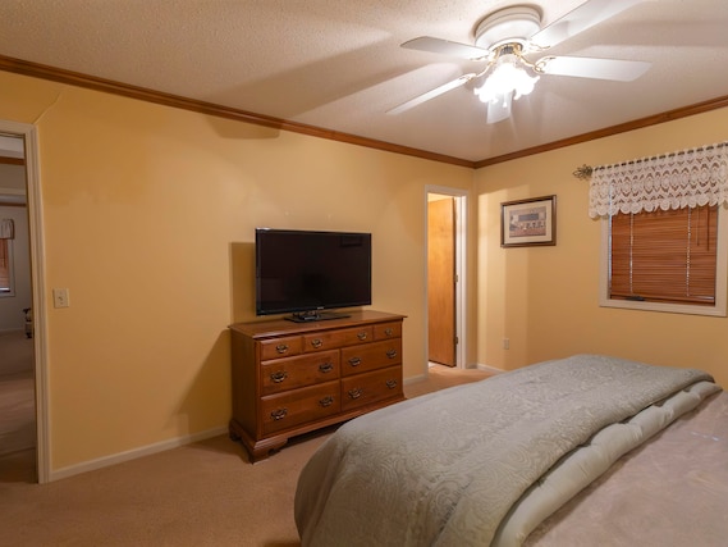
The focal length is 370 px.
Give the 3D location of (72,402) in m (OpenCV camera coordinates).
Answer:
(-1.80, 0.80, 2.20)

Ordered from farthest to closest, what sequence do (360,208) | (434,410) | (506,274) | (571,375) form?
(506,274)
(360,208)
(571,375)
(434,410)

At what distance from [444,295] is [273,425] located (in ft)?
8.94

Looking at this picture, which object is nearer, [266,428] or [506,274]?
[266,428]

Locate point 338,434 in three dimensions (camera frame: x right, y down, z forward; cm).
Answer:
(-10, 63, 144)

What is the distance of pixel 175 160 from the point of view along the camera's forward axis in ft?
8.29

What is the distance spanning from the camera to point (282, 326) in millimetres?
2627

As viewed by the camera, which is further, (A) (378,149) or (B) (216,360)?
(A) (378,149)

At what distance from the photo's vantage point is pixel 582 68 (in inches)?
71.5

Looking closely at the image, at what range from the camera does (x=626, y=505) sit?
103cm

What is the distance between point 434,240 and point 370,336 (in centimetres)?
212

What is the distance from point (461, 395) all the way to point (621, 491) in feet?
2.07

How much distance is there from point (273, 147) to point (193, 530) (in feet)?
8.43

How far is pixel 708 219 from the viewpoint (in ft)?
9.36

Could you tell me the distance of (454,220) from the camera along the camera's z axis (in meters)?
4.42

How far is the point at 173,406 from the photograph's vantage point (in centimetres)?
255

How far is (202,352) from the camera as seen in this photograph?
265 centimetres

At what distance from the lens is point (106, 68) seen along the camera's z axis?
6.95 ft

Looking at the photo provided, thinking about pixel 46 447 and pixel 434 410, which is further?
pixel 46 447

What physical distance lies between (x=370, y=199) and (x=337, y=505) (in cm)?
276

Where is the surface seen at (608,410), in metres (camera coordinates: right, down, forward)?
(0.90, 0.51, 1.42)

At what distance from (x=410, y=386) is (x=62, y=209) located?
3239 millimetres

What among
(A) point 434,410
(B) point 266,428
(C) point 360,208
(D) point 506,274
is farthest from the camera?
(D) point 506,274
